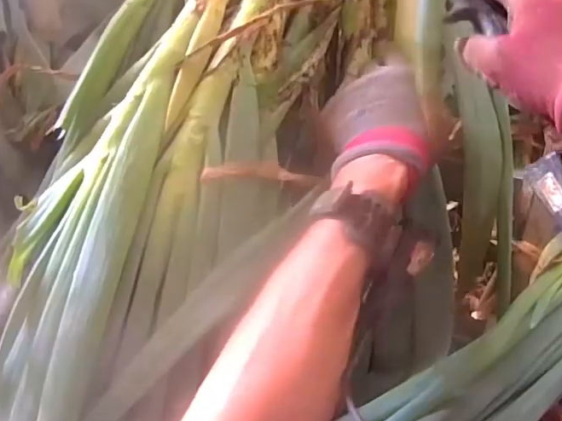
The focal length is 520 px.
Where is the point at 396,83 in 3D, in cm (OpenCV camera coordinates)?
(8.4, -9.4, 36.9)

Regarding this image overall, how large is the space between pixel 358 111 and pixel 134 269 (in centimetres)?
20.0

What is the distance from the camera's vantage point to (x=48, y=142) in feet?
1.455

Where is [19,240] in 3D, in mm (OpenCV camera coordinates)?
(-204, 25, 370)

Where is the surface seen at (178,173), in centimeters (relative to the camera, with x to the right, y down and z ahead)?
(-7.4, -2.6, 37.0)

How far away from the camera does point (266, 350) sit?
281 mm

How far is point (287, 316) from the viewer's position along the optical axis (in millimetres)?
294

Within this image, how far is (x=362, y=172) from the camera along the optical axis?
0.338 m

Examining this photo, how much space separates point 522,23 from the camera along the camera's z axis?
30.1 centimetres

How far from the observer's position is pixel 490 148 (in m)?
0.432

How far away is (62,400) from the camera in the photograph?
349 millimetres

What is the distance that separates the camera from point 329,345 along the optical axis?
295 mm

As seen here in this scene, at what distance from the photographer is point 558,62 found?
0.942 feet
